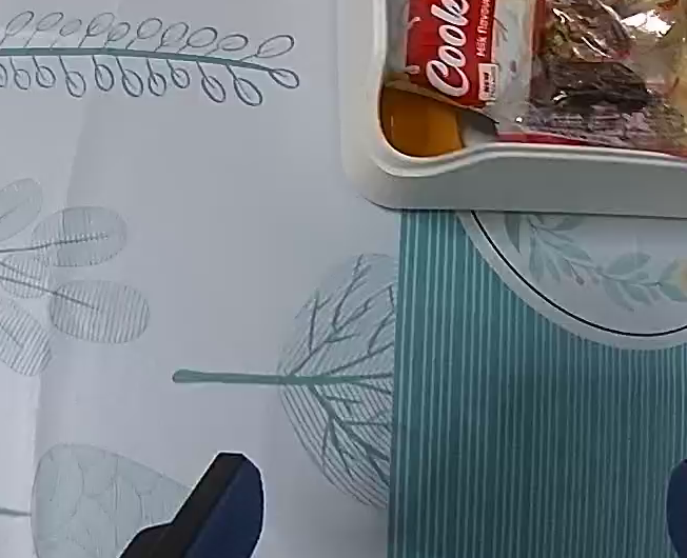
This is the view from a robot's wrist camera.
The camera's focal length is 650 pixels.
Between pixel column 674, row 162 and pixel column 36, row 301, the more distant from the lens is pixel column 36, row 301.
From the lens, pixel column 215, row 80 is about 26.4 cm away.
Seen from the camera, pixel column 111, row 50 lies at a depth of 25.7 cm.
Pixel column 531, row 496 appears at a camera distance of 25.7 cm.
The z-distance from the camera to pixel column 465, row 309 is 26.7 cm.
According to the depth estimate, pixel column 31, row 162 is 24.2 cm from the camera.
